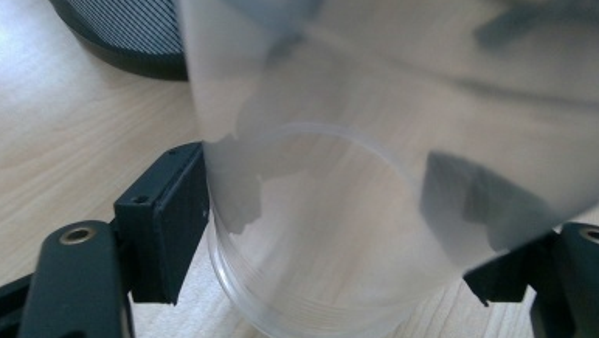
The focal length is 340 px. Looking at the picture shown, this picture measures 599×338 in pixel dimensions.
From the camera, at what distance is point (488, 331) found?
15.8cm

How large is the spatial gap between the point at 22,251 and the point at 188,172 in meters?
0.128

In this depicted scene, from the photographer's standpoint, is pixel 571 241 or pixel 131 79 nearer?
pixel 571 241

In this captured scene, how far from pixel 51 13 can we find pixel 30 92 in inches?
2.86

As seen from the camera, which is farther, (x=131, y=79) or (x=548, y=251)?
(x=131, y=79)

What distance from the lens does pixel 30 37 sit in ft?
0.720

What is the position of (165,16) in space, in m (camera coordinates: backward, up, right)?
(-0.177, 0.081, -0.071)

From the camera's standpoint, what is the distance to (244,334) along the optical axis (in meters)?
0.146

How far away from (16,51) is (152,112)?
0.339 ft

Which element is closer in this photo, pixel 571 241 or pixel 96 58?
pixel 571 241

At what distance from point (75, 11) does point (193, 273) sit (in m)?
0.169

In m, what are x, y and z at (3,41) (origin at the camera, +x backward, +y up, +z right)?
(-0.216, 0.084, -0.193)

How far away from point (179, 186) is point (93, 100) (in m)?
0.161

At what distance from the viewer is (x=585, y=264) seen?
6.2 cm

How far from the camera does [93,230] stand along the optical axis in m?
0.070

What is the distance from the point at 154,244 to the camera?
2.77 inches

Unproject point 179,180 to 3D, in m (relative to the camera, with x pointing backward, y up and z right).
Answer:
(-0.081, -0.003, -0.029)

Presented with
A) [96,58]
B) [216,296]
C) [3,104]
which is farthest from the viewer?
[96,58]

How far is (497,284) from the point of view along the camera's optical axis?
0.266 ft

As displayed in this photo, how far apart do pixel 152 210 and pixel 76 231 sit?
0.055 feet

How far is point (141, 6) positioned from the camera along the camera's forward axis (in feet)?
0.566

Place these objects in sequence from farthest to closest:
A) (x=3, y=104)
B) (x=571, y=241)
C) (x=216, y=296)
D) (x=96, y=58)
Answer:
(x=96, y=58) → (x=3, y=104) → (x=216, y=296) → (x=571, y=241)

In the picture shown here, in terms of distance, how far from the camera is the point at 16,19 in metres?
0.227
